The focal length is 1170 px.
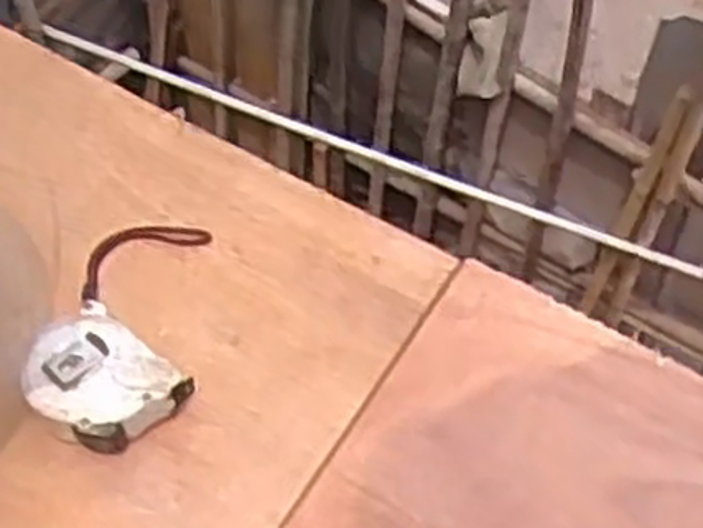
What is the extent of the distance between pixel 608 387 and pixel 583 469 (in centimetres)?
5.0

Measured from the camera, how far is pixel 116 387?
1.969ft

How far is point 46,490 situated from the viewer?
2.007ft

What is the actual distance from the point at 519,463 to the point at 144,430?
0.653 ft

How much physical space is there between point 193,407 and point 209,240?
109 millimetres

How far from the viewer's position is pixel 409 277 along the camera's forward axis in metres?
0.674

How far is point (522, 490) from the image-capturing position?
61.5 cm

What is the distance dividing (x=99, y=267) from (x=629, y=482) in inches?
12.49

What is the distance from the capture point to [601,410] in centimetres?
63.6

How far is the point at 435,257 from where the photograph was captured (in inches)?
26.68

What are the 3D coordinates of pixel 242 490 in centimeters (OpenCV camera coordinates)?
(-5.7, 11.9, 61.2)

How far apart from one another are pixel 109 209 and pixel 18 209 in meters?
0.056

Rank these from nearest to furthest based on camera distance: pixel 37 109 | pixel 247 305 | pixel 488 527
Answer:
pixel 488 527, pixel 247 305, pixel 37 109

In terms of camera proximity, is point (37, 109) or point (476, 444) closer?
point (476, 444)

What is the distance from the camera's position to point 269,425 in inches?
24.89

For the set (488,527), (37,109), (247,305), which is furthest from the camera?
(37,109)

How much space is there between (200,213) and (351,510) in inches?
8.05

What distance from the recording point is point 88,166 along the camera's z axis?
0.712 metres

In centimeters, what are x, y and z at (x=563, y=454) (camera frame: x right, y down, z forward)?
(11.4, 10.2, 62.4)

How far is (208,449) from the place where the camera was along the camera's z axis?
62.1 centimetres

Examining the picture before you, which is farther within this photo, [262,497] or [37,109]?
[37,109]

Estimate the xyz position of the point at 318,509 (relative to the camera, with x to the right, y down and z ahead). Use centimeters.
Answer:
(-1.7, 12.7, 60.7)
